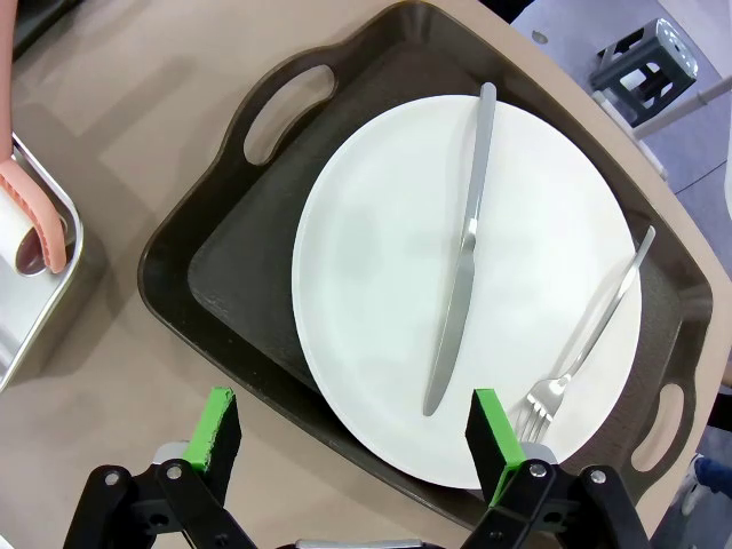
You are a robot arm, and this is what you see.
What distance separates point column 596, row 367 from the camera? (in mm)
256
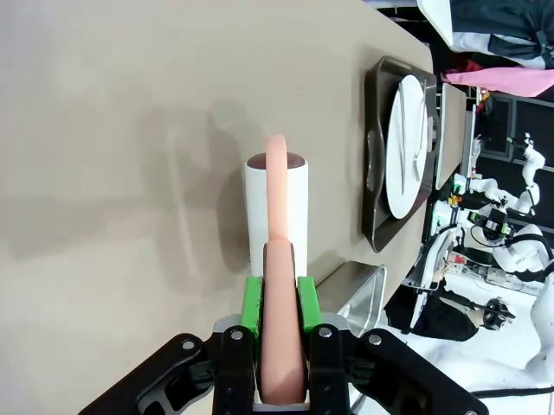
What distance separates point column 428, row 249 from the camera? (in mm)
1755
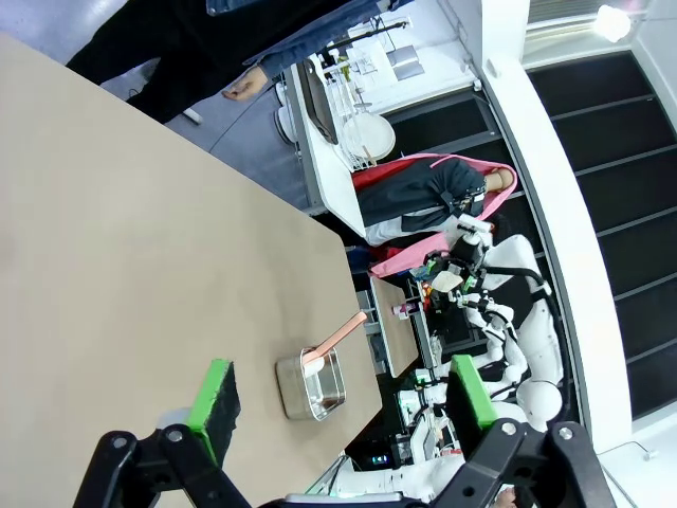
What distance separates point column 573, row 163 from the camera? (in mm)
4215
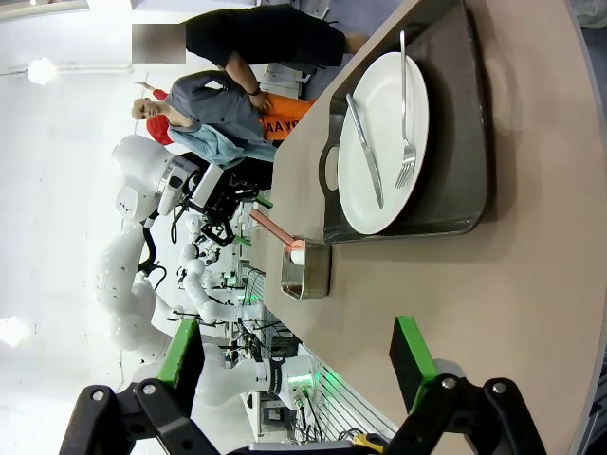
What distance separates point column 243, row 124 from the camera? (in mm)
1991
